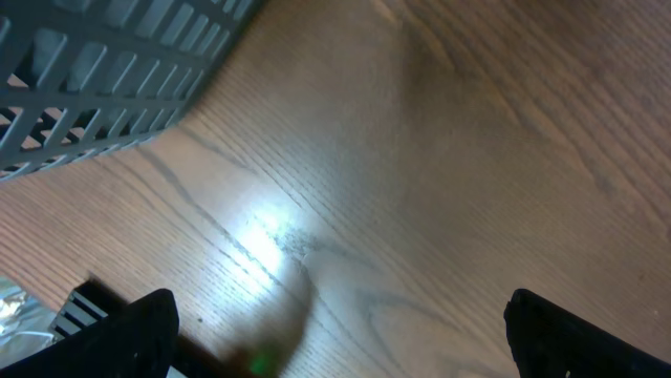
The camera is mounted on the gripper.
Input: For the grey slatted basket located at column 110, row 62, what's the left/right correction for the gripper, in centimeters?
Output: My estimate is 11.1 cm to the left.
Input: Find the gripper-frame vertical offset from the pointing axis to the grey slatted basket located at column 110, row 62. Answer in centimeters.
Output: Shift 5.5 cm up.
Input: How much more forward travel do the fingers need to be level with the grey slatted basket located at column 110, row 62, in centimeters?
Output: About 10.6 cm.
